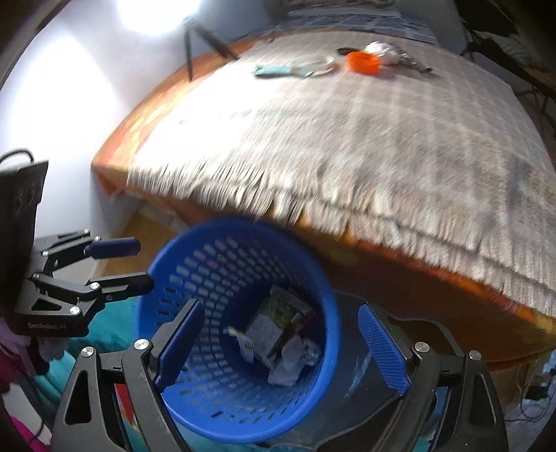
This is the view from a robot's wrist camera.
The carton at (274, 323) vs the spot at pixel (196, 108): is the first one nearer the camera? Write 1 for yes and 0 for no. 0
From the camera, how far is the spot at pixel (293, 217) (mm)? Close to 152 millimeters.
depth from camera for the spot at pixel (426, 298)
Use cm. 14.8 centimeters or so.
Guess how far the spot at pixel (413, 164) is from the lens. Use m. The camera is 0.138 meters from the spot at pixel (413, 164).
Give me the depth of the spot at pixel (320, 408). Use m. I'd say 0.305 meters.
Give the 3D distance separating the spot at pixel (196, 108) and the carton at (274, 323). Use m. About 0.385 meters.
